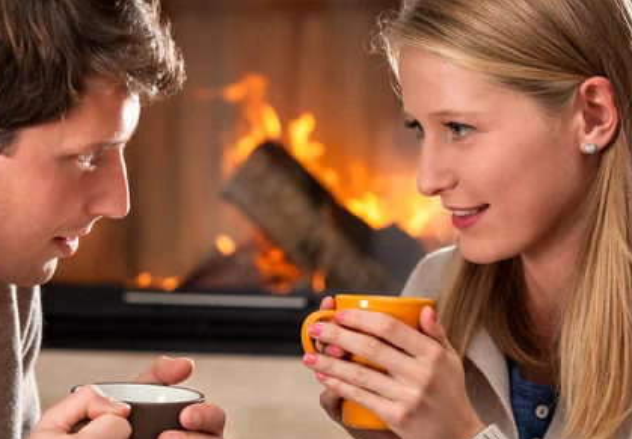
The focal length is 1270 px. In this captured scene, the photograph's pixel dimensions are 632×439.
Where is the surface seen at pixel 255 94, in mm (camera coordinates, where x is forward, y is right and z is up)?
(2985, -142, 295)

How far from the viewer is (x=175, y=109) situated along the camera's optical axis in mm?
3012

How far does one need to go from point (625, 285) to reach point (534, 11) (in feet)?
1.02

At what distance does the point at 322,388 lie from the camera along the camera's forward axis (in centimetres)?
276

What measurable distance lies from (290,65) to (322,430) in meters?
0.85

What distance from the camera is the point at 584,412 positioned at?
1360mm

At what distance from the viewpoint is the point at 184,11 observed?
3.00 m

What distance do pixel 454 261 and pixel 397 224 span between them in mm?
1327

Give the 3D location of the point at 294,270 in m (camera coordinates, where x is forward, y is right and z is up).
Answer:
(2.94, -0.05, -0.12)

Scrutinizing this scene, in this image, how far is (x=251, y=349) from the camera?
112 inches

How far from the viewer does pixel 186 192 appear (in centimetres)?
302

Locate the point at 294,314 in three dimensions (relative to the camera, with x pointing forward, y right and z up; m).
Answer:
(2.83, -0.05, -0.21)

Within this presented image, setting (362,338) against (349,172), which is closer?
(362,338)

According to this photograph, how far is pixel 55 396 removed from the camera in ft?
9.44

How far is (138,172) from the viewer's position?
119 inches

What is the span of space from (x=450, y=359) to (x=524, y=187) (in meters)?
0.22

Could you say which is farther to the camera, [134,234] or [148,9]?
[134,234]

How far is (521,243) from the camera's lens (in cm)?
142

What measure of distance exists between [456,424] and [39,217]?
0.48 meters

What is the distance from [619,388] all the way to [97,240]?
6.25ft
